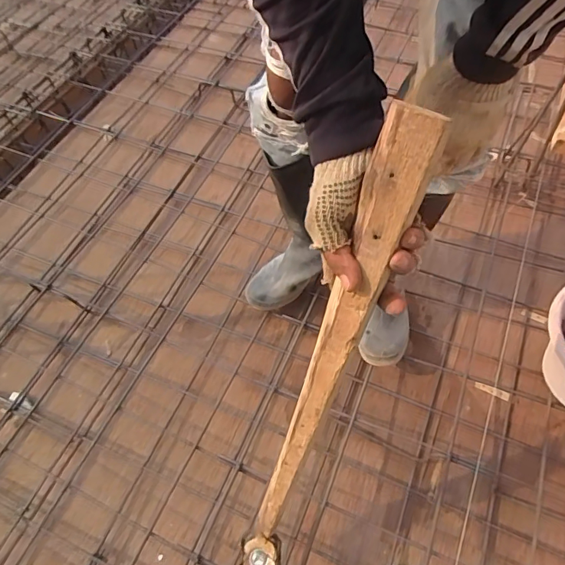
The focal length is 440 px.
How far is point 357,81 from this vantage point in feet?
1.213

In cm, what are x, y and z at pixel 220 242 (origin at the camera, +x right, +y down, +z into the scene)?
(-16.3, -10.6, 116.6)

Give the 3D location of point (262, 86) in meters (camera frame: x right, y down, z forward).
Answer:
(-0.029, -0.282, 0.642)

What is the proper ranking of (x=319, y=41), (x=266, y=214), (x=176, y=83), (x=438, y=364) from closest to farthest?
(x=319, y=41) < (x=438, y=364) < (x=266, y=214) < (x=176, y=83)

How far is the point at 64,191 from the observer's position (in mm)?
1308

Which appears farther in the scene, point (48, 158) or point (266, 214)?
point (48, 158)

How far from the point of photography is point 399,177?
328mm

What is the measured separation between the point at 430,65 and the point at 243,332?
2.223 feet

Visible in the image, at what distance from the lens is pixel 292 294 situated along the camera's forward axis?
3.194 ft

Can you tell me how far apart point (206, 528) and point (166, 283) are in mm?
562

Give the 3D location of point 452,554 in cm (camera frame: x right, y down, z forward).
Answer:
(29.1, 46.7, 76.3)

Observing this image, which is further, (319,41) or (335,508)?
(335,508)

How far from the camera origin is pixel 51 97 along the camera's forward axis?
152.9 centimetres

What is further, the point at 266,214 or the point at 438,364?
the point at 266,214

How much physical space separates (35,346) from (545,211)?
1338 mm

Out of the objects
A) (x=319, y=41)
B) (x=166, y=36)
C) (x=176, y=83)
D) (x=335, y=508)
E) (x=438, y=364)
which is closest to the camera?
(x=319, y=41)

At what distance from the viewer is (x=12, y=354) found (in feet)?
3.457

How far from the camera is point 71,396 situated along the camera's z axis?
0.976 m

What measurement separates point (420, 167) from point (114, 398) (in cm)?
84.1

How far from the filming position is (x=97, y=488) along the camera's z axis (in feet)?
2.832

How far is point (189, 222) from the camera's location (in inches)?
48.15

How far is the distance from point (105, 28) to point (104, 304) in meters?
1.281
